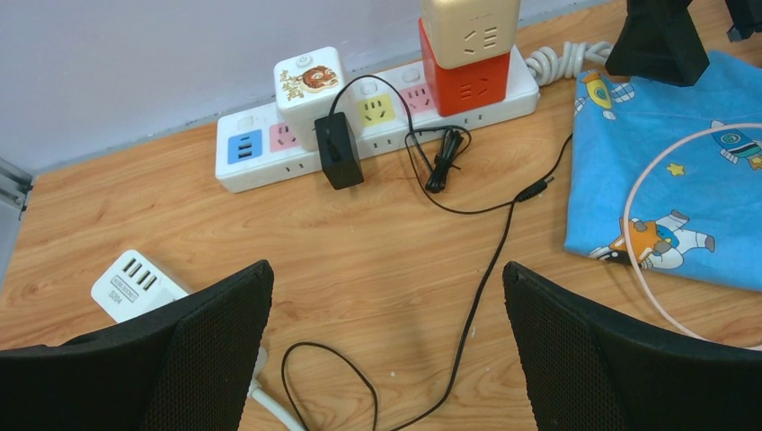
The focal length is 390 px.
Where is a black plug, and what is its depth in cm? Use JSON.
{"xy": [337, 147], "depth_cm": 29.5}
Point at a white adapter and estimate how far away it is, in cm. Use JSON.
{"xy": [133, 287], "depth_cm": 31.2}
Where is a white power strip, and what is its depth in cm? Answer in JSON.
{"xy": [262, 157], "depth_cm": 35.3}
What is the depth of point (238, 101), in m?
0.451
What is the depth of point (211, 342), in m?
0.100
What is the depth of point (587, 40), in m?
0.389
